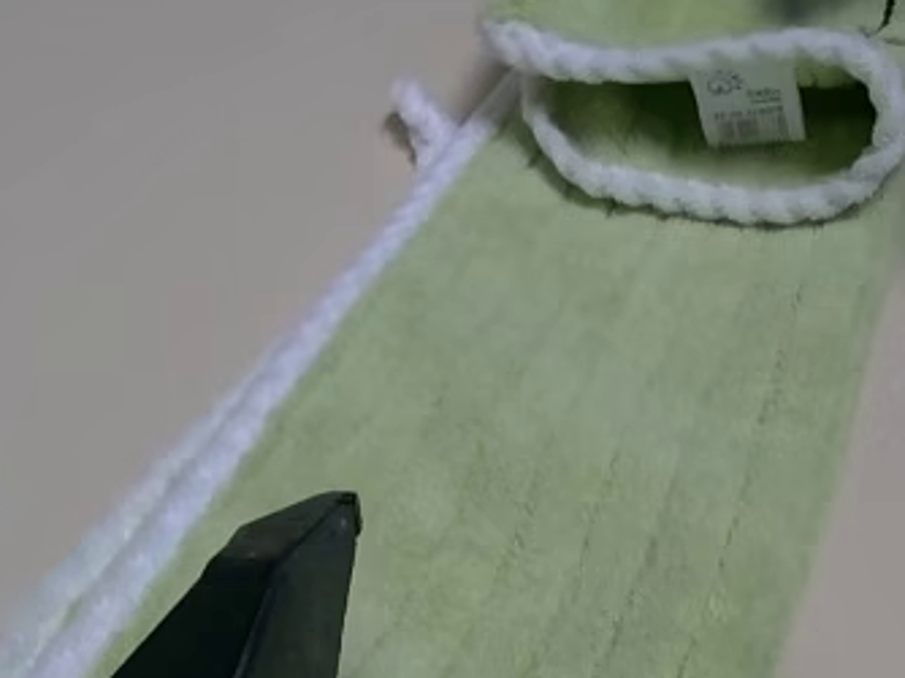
To grasp the small white tag at (735, 98), what opening width is needed?
A. 0.042 meters
B. 0.026 meters
B. 0.026 meters

i need the depth for the small white tag at (735, 98)
A. 0.279 meters
B. 0.577 meters
A. 0.279 meters

